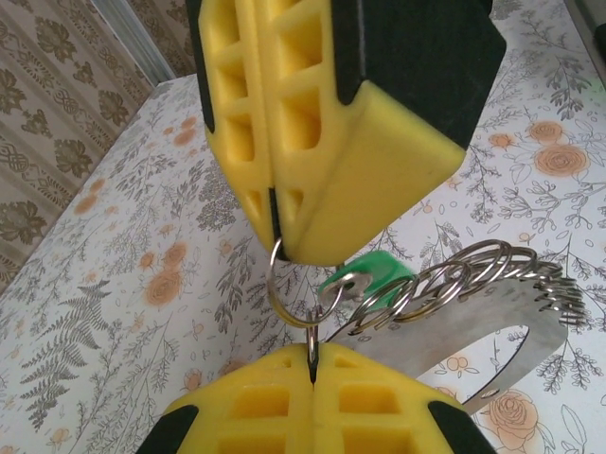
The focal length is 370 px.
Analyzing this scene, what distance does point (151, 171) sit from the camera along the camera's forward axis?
55.1cm

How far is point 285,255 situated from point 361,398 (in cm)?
3.2

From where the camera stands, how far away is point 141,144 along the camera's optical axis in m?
0.62

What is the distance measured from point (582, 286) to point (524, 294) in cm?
19.2

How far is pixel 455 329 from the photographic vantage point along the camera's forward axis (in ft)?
0.38

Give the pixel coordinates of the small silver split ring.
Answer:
(279,306)

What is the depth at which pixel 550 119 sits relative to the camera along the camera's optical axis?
13.86 inches

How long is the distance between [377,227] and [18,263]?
64.4 cm

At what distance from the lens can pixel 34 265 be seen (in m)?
0.50

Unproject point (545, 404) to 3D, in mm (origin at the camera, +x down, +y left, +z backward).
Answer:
(106, -144, -219)

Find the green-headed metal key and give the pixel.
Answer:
[377, 272]

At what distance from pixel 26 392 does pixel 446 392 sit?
39.7cm

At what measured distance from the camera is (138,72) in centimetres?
77.6

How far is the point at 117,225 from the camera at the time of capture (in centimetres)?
49.2

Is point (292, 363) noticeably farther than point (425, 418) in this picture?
Yes

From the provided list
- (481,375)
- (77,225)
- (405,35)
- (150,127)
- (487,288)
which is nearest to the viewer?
(405,35)

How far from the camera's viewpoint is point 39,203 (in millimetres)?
575

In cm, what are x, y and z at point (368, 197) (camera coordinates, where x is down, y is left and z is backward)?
(-0.6, -1.2, -6.9)
